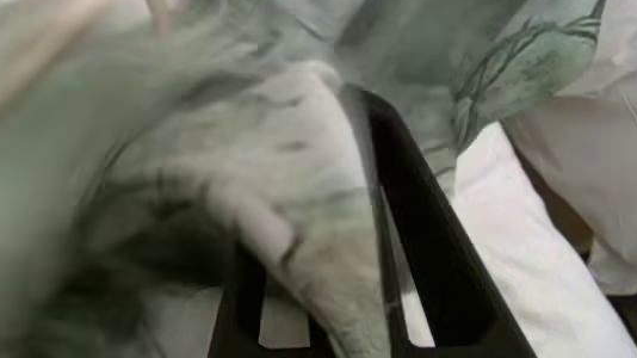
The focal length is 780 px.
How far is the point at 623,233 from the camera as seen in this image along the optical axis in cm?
119.7

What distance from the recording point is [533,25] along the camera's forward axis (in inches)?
9.28

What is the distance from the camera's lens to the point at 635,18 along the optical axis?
103.9 cm

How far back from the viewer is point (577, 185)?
3.990ft

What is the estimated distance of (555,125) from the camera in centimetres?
120.8

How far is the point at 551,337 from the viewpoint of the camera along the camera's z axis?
62.1 cm
